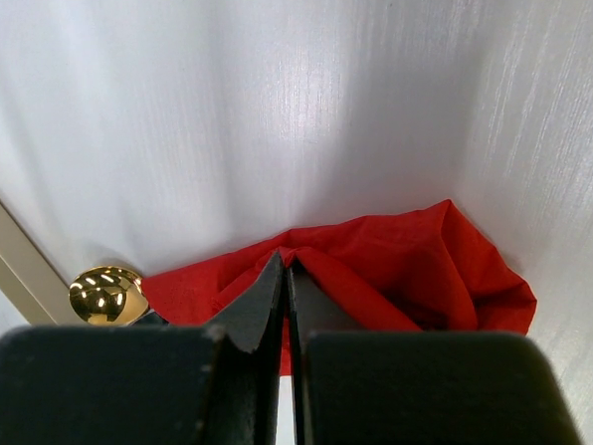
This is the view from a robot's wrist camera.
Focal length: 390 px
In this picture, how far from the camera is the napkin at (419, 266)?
12.2 cm.
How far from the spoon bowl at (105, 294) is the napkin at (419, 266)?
17.7 cm.
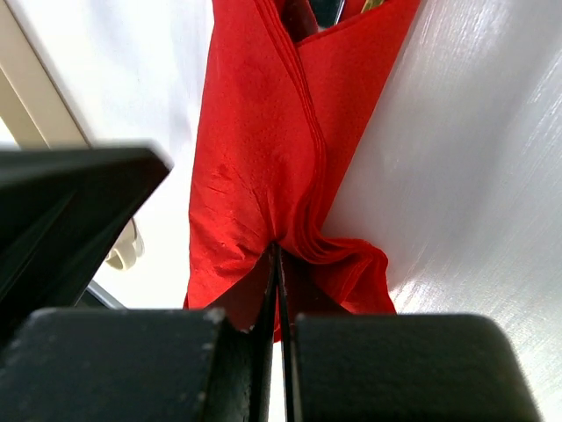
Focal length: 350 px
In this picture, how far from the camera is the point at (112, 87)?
16.7 cm.
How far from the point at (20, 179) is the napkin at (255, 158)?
6.9 cm.
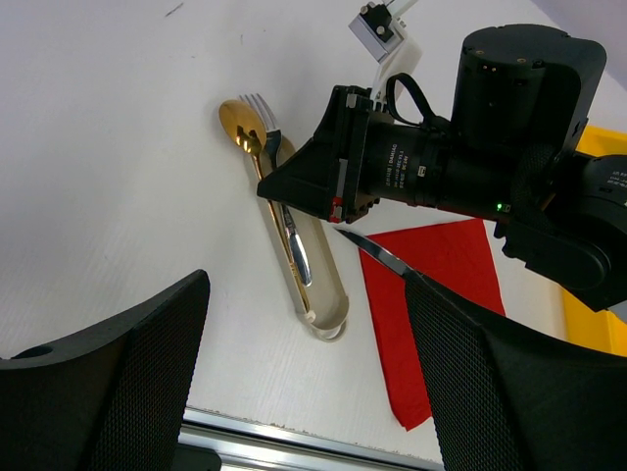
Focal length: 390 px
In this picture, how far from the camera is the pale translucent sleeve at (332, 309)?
38.0 cm.
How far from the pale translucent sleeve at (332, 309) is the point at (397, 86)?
21.1 cm.
